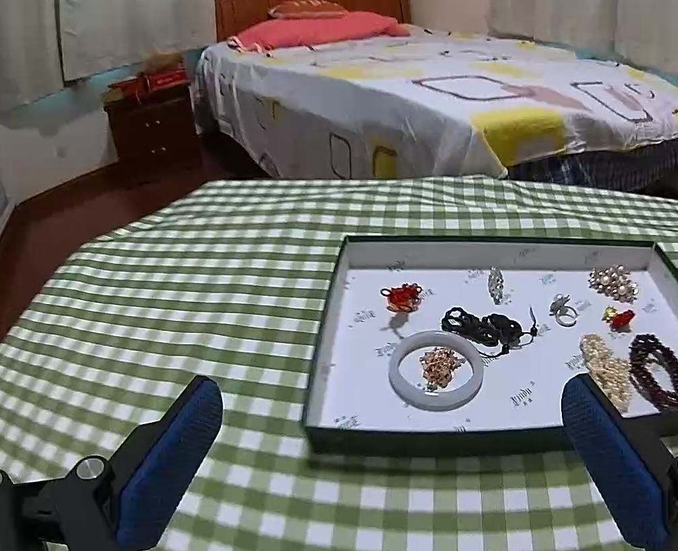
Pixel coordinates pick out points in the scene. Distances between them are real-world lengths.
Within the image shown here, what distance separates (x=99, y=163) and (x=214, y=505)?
2473 millimetres

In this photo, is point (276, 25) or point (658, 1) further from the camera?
point (276, 25)

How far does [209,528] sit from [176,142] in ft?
6.949

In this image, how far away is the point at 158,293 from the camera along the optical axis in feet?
1.342

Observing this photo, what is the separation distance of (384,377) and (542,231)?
0.864ft

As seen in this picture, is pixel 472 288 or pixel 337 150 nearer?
pixel 472 288

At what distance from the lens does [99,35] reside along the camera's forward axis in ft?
5.477

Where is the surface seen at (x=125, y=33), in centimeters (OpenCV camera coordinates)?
(-121.9, -128.9, 176.6)

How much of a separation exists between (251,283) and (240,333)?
0.070 metres

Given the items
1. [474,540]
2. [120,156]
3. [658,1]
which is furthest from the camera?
[120,156]

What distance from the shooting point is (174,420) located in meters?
0.092

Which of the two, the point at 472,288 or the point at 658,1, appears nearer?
the point at 472,288

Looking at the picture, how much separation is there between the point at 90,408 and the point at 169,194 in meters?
1.769

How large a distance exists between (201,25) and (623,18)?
2161mm

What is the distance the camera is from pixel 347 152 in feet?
2.983

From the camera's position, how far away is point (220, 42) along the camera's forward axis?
2.070 metres

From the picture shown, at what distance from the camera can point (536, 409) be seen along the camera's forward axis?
0.255 meters

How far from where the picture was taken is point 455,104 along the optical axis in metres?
0.655

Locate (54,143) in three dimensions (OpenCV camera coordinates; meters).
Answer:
(-1.697, -0.735, 1.908)

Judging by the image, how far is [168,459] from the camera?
83 mm

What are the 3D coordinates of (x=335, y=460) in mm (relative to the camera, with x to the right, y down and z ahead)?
(-5, 119, 248)

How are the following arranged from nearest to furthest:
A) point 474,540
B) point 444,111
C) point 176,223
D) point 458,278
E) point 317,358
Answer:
point 474,540, point 317,358, point 458,278, point 176,223, point 444,111

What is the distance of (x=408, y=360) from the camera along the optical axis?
30.8 centimetres
